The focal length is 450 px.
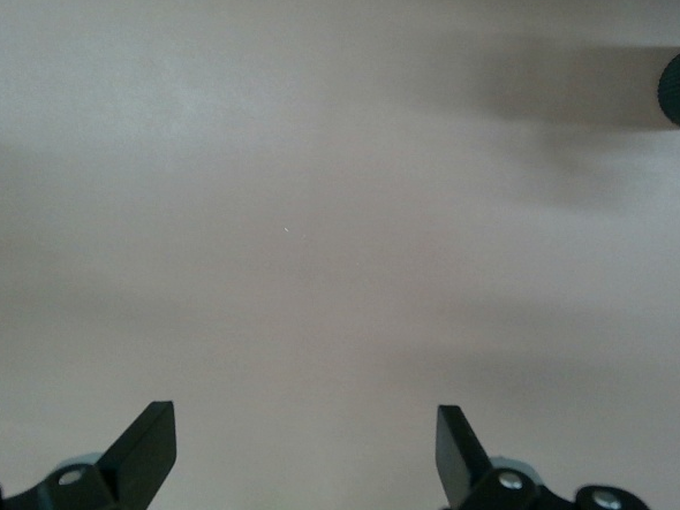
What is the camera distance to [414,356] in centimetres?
59.5

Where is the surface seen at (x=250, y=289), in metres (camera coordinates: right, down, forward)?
(-0.117, 0.045, 0.587)

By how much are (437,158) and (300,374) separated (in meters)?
0.336

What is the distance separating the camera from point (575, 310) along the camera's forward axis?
0.576 meters

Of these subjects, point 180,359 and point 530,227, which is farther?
point 180,359

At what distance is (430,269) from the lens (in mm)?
574

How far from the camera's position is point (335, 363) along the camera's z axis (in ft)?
1.971

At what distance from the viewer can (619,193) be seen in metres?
0.549

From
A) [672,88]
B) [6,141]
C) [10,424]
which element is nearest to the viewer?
[672,88]

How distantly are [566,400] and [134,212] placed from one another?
625 millimetres

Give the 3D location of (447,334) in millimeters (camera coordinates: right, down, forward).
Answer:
(142, 105, 588)

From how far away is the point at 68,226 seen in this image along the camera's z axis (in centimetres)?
58.1

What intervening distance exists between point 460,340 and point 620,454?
280 mm

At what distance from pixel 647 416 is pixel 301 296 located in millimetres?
494

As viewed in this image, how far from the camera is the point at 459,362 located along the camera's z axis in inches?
23.41

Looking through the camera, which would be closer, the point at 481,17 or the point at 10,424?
the point at 481,17

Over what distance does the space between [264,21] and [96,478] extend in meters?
0.536

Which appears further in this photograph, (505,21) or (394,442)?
(394,442)

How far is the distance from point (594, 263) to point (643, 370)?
0.542 ft

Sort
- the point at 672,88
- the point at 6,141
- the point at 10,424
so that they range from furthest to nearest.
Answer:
1. the point at 10,424
2. the point at 6,141
3. the point at 672,88

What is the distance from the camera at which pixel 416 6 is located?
0.519m

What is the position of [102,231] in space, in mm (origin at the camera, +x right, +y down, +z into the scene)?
(-312, -30, 580)

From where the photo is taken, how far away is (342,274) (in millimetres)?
579
